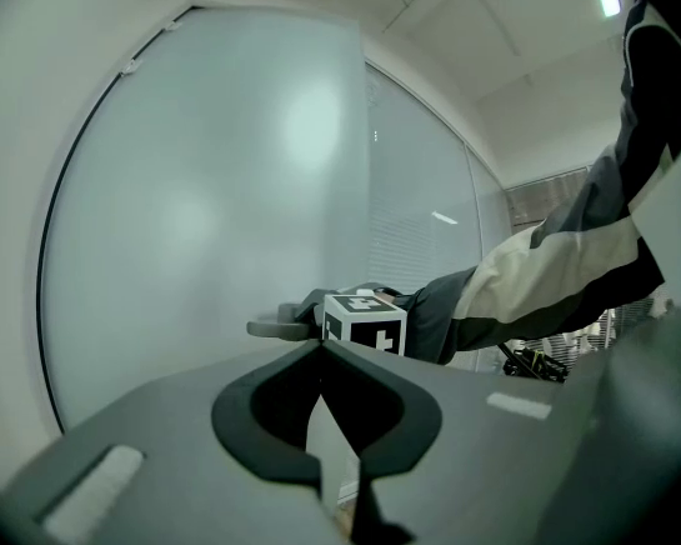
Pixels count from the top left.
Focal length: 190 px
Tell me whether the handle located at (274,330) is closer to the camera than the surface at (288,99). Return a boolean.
True
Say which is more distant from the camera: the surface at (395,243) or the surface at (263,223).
The surface at (395,243)
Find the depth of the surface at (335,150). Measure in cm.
57.8 centimeters
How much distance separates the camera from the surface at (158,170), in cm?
30.4 centimeters
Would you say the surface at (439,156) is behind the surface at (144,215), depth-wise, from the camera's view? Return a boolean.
True
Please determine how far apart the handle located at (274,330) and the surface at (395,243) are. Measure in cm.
57.2 centimeters
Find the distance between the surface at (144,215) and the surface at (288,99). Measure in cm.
58.9 centimeters
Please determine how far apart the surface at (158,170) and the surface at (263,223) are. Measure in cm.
31.8 centimeters
